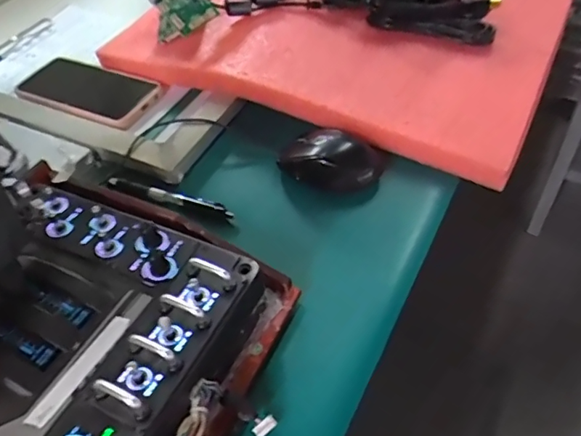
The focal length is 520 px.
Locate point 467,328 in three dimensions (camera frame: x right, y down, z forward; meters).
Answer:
(0.431, 0.268, 1.273)

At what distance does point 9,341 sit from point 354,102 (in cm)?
36.7

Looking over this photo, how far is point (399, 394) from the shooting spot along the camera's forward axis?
1387 mm

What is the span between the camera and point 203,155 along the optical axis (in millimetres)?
529

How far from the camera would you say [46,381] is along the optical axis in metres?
0.31

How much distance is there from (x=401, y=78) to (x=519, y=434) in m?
1.27

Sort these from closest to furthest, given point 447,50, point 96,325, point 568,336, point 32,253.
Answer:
1. point 96,325
2. point 32,253
3. point 447,50
4. point 568,336

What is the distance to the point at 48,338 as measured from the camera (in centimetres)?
33.0

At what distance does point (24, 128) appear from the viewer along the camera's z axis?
1.821 ft

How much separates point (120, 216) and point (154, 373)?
141 millimetres

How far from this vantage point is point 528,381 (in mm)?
1373

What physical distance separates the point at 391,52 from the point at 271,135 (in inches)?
6.89

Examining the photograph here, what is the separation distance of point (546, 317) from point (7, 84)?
127.0 centimetres

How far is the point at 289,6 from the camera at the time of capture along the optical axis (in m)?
0.64

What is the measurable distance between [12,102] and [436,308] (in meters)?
0.99

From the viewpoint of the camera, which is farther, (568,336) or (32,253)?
(568,336)

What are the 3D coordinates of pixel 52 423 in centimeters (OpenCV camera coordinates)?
(-13.5, 11.7, 29.8)

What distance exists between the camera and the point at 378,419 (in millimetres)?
1428

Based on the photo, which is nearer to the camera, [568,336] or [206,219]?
[206,219]

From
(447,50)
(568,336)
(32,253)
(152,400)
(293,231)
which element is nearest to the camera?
(152,400)

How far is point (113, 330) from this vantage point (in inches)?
13.25

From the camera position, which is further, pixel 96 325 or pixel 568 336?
pixel 568 336

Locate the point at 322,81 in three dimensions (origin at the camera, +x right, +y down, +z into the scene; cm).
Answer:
(3.4, -14.3, 55.0)
